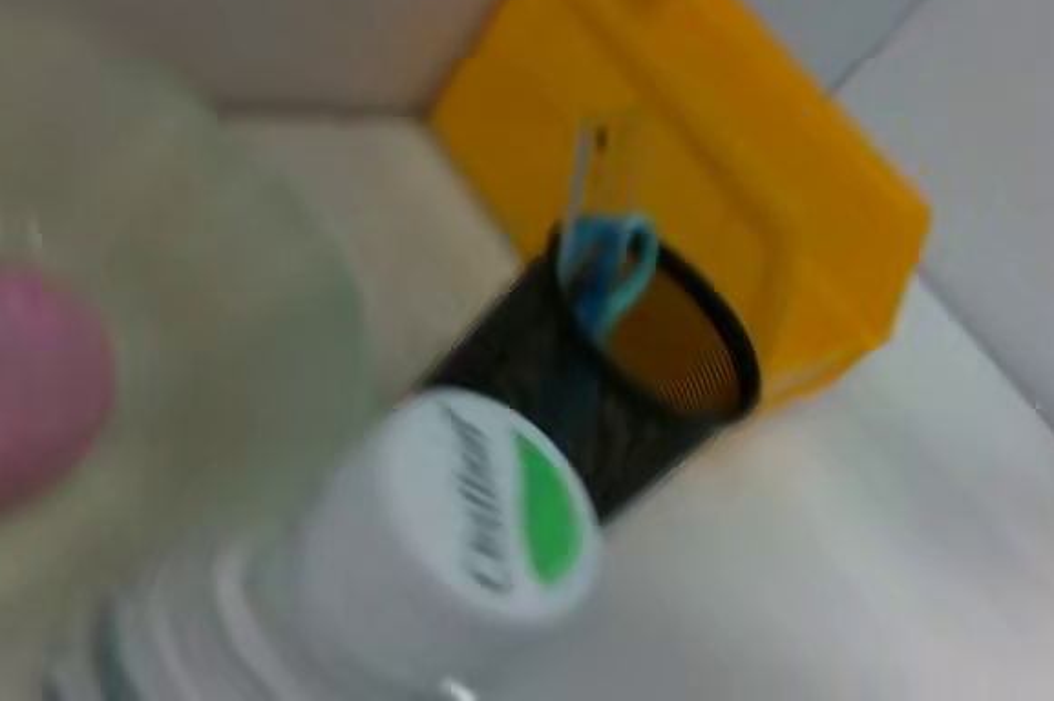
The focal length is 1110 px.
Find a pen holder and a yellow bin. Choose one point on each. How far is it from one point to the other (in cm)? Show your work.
Pen holder: at (627, 404), depth ≈ 30.7 cm
Yellow bin: at (757, 179), depth ≈ 42.4 cm
Gap across the image ≈ 9.1 cm
Depth gap = 42.4 - 30.7 = 11.7 cm
Straight-line distance = √(gap across the image² + depth gap²) = √(9.1² + 11.7²) = 14.8 cm
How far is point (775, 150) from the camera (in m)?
0.55
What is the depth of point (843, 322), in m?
0.54
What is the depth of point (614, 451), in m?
0.32
